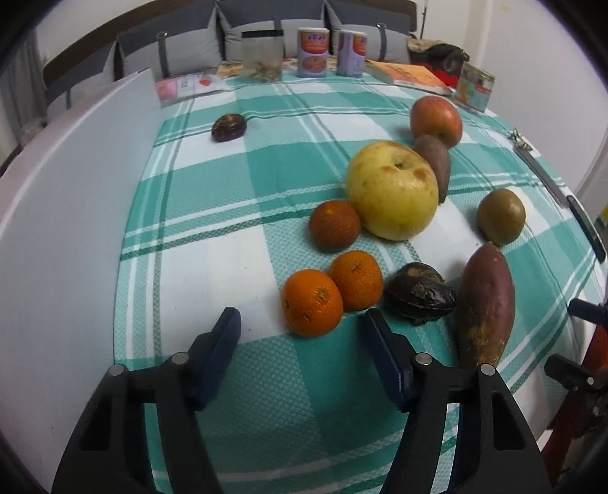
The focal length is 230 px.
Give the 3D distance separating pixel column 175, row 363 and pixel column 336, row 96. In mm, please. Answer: 400mm
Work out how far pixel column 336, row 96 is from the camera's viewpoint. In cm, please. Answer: 32cm
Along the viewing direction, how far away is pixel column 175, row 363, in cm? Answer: 7cm
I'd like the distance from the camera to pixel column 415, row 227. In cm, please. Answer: 13cm
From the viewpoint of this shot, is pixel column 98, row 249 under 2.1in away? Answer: no
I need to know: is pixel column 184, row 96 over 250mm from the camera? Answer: yes
